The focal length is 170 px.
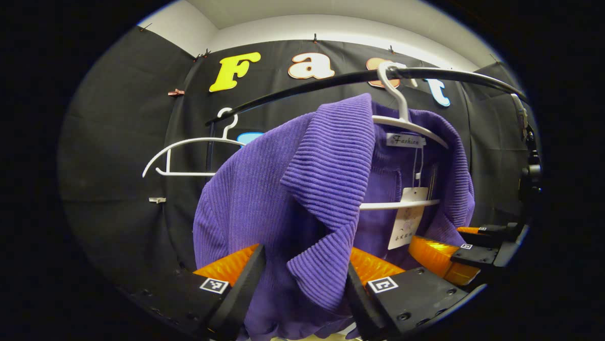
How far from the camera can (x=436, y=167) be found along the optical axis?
15.3 centimetres

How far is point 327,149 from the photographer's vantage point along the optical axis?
10.0cm

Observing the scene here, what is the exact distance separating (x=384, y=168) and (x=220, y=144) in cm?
76.2

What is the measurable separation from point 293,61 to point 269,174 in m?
0.875

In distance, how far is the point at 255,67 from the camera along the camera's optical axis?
27.92 inches

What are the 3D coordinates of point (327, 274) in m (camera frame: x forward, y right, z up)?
(0.076, 0.015, -0.069)

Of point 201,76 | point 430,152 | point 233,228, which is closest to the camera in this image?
point 233,228

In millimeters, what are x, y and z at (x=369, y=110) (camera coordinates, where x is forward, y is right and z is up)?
(121, 57, 58)

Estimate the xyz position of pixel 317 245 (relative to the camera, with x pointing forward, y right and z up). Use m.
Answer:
(0.090, 0.010, -0.052)

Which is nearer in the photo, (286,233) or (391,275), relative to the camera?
(391,275)

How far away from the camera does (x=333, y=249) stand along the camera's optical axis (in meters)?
0.083

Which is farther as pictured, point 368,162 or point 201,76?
point 201,76

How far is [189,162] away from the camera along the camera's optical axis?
739 millimetres

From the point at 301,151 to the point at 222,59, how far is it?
1.157 m

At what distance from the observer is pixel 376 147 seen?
0.159 meters

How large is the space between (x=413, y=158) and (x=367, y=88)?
0.690 metres

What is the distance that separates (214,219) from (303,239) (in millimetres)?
83

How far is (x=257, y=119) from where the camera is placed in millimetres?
705

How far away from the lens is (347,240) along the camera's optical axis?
0.085m

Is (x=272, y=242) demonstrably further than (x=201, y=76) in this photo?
No

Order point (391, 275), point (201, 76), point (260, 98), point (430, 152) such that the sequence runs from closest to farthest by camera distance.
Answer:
point (391, 275), point (430, 152), point (260, 98), point (201, 76)

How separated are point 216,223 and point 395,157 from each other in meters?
0.201

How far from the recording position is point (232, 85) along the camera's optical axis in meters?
0.716
